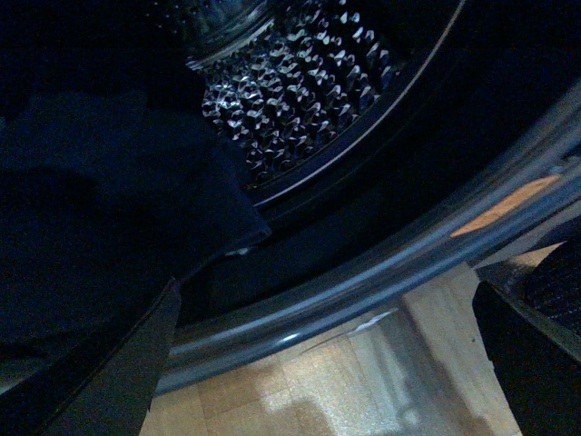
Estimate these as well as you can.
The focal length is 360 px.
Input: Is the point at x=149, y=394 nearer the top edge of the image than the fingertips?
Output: no
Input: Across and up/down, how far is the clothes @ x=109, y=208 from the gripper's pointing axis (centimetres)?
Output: left: 12.5 centimetres; down: 4.0 centimetres
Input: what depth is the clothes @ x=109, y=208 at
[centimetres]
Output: 23.0 centimetres
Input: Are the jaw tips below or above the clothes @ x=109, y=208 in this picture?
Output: below
